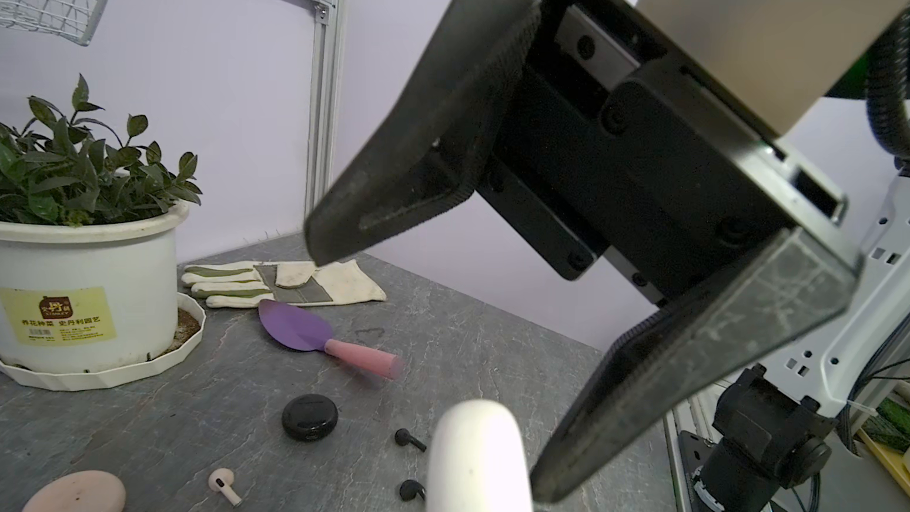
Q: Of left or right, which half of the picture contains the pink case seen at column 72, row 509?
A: left
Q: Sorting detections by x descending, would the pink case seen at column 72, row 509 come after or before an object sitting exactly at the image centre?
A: after
